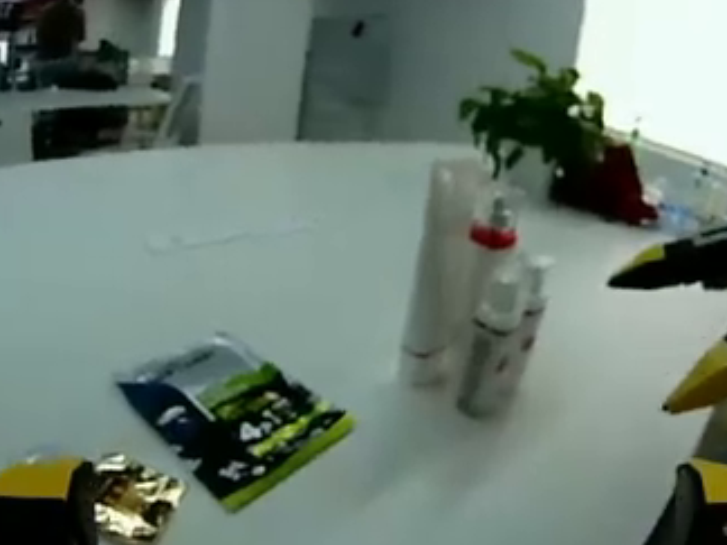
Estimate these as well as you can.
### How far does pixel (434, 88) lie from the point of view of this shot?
118.2 in

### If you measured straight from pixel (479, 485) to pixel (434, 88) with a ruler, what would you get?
120.7 in

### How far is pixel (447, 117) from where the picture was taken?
117.1 in

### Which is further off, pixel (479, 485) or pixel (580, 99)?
Pixel (580, 99)

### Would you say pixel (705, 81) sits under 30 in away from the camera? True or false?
False

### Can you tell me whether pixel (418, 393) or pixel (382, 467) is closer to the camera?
Pixel (382, 467)

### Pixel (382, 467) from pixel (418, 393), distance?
3.6 in

